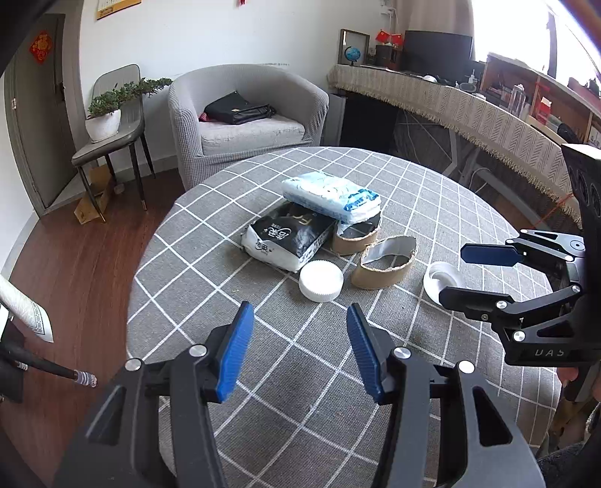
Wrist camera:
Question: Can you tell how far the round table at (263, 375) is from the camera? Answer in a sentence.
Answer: From the lens, the round table at (263, 375) is about 11.6 cm away.

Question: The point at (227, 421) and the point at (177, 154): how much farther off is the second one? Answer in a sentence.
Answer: The additional distance from the camera to the point at (177, 154), beyond the point at (227, 421), is 72.3 cm.

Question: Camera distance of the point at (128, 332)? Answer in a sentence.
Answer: By my estimate, the point at (128, 332) is 11.9 cm from the camera.

